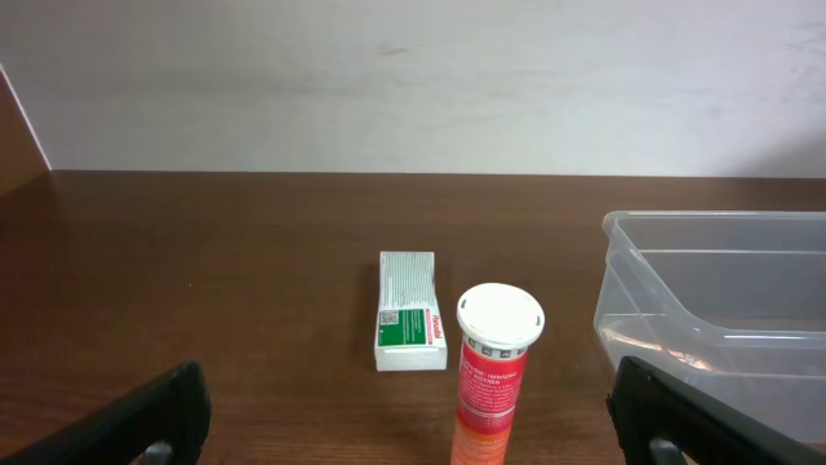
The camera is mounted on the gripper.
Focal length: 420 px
As viewed by the camera, the white cap @ (500, 314) sits, relative to the gripper fingers, on the right.
In distance from the camera, the white cap @ (500, 314) compared with the green-and-white box @ (411, 346) is closer.
